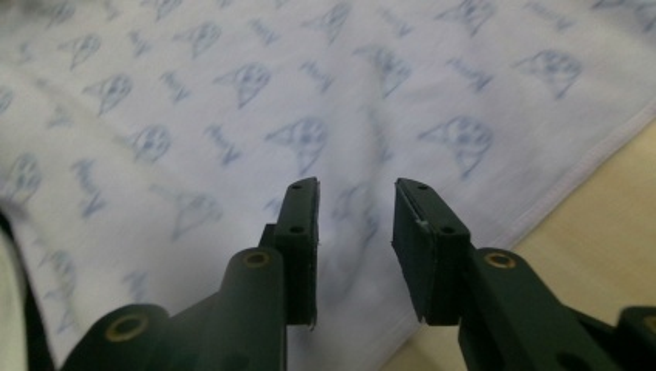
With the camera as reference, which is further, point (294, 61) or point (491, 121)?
point (294, 61)

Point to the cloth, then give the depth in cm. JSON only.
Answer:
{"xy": [256, 93], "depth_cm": 19.2}

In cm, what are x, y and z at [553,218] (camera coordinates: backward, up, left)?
(-13.6, -1.4, -9.2)

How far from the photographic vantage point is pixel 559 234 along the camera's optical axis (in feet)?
0.436

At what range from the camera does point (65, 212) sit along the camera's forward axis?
0.168 meters

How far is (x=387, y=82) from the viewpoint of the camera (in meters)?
0.176

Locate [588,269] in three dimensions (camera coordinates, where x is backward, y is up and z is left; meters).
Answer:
(-0.126, -0.032, -0.098)

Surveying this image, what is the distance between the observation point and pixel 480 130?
15.6 centimetres

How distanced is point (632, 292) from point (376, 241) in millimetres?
92

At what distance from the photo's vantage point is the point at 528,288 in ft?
0.199

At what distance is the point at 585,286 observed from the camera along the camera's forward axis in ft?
0.404

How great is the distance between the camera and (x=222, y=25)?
0.718ft

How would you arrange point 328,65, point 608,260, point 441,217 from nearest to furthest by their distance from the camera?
point 441,217 → point 608,260 → point 328,65

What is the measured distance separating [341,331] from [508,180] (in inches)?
3.72

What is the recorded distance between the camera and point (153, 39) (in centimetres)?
22.7

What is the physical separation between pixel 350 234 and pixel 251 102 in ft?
0.326

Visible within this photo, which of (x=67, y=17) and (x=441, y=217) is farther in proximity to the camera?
(x=67, y=17)

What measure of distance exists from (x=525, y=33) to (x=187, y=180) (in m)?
0.193
